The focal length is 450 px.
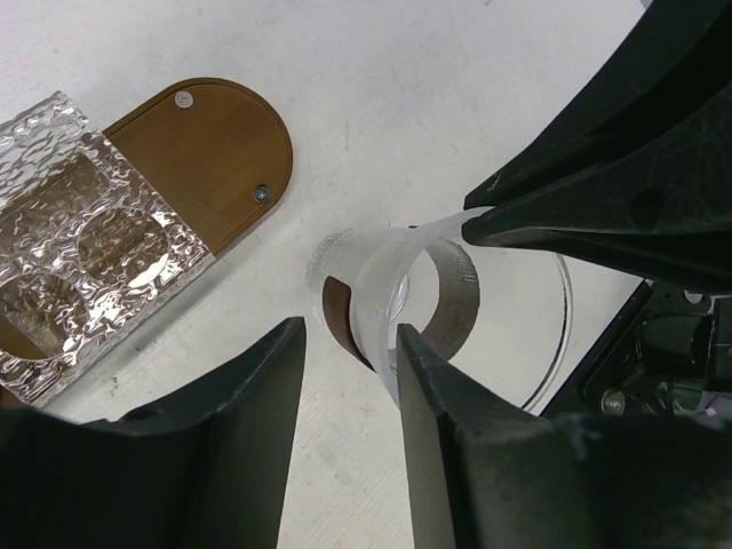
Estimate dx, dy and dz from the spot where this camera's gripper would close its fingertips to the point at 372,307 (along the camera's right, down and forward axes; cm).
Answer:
(0.8, -0.7, 0.8)

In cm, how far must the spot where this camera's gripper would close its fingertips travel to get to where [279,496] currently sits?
5.5

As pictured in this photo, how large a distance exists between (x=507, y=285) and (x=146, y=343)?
0.294 metres

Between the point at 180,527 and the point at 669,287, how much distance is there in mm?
527

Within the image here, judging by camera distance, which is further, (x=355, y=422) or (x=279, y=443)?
(x=355, y=422)

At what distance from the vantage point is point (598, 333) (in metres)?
0.437

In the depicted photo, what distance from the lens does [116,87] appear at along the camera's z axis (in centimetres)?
30.0

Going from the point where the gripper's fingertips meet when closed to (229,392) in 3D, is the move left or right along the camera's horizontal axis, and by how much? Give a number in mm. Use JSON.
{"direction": "left", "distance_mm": 21}

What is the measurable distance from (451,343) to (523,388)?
236 mm

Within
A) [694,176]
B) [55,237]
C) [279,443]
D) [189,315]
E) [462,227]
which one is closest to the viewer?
[694,176]

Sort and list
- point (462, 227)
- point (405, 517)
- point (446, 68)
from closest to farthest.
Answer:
point (462, 227) → point (405, 517) → point (446, 68)

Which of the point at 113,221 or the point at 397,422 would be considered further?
the point at 397,422

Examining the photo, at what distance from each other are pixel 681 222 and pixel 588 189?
28 millimetres

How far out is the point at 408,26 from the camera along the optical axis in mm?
383

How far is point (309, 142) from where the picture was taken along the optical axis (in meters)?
0.346

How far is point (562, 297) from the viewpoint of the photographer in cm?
42.4

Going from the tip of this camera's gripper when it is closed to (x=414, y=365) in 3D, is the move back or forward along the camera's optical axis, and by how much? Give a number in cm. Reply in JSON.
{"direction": "back", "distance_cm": 4.7}

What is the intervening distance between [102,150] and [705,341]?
466 mm

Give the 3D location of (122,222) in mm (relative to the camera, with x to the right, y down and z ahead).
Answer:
(-109, -26, 202)

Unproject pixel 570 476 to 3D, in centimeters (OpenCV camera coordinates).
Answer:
(1.4, 1.3, 3.1)

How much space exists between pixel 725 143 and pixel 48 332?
231 mm

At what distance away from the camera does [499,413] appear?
0.075 m

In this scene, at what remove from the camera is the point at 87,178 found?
0.649 feet

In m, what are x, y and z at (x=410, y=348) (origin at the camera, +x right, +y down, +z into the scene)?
(0.012, 0.018, 0.115)

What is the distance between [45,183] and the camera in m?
0.192

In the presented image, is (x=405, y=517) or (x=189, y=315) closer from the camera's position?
(x=189, y=315)

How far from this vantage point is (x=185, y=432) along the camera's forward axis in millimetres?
58
